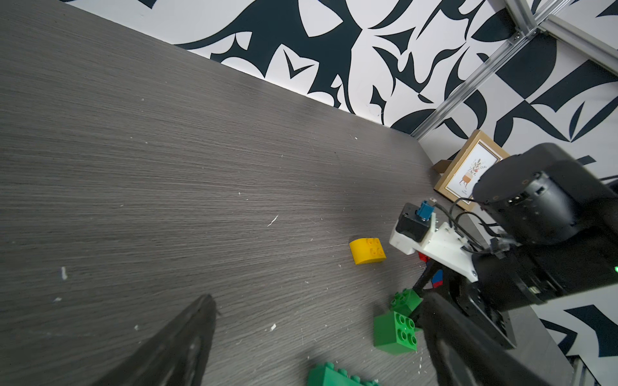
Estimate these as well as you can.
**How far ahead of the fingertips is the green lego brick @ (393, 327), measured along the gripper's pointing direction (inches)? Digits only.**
3.8

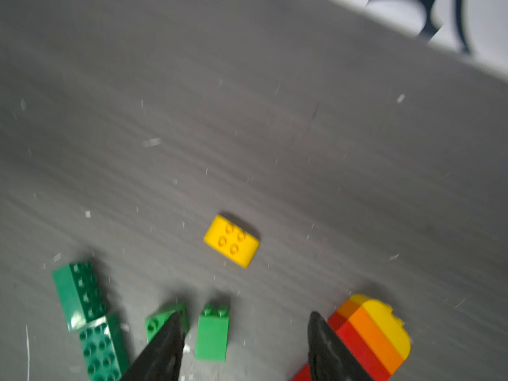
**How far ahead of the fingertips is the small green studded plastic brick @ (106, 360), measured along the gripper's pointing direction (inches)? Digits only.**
2.7

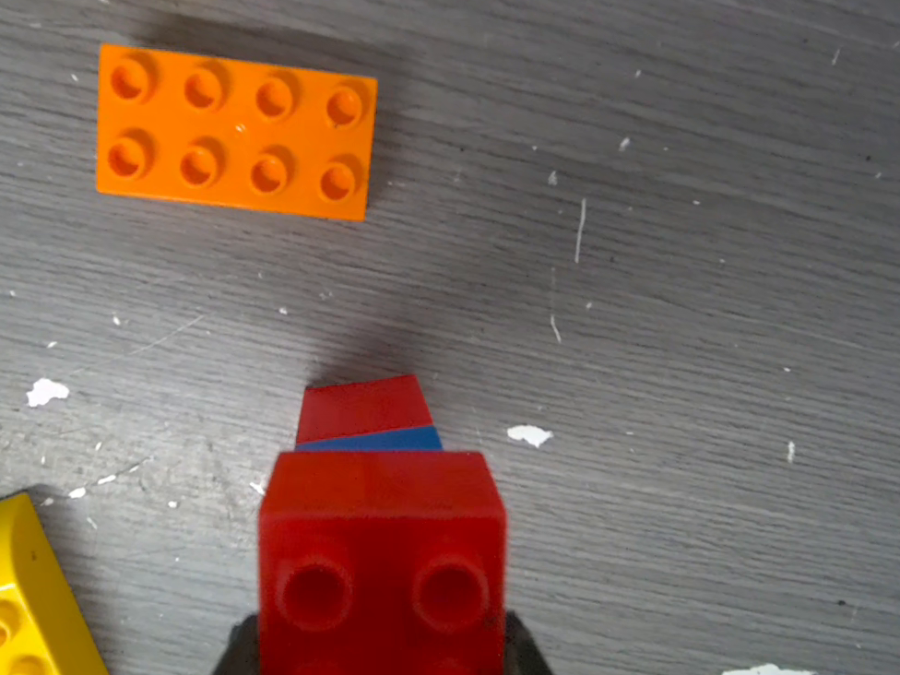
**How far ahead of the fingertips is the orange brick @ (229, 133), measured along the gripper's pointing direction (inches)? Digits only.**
3.0

